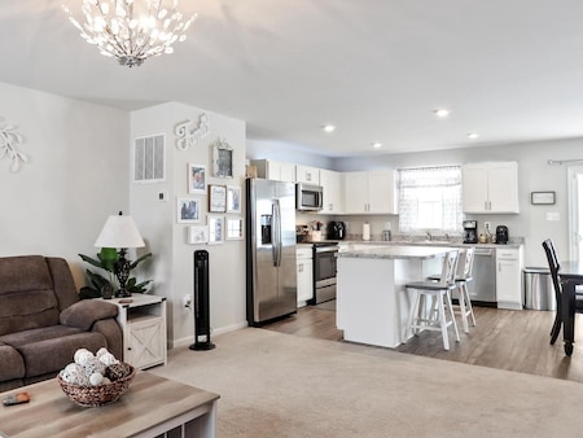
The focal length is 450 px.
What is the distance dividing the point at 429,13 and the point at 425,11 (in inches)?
1.9

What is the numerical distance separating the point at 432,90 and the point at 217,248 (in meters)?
2.76

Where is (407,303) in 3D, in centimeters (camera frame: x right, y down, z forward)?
(124, 92, 506)

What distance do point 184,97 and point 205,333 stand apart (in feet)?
7.89

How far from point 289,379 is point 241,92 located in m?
2.61

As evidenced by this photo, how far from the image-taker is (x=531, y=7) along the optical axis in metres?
2.72

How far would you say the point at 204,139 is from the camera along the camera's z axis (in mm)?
4894

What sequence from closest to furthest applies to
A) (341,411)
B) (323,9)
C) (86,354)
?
(86,354) → (323,9) → (341,411)

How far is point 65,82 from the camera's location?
12.3ft

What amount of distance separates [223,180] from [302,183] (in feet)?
7.83

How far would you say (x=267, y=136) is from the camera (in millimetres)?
6491

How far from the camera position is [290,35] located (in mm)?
2970

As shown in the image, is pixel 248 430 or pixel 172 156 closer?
pixel 248 430

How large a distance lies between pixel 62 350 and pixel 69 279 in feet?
3.24

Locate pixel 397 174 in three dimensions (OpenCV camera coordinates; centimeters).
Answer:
(188, -81, 833)

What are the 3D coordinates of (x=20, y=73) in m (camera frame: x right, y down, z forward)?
(-2.23, -1.20, 3.48)

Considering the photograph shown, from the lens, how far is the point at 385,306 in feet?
15.6

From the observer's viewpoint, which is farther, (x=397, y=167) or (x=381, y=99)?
(x=397, y=167)

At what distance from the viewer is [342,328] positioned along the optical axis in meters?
5.06

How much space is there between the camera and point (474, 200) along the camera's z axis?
7.51m

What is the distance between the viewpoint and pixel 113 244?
3.80 meters

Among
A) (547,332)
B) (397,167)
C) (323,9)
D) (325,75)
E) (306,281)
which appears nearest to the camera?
(323,9)

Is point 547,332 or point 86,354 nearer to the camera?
point 86,354
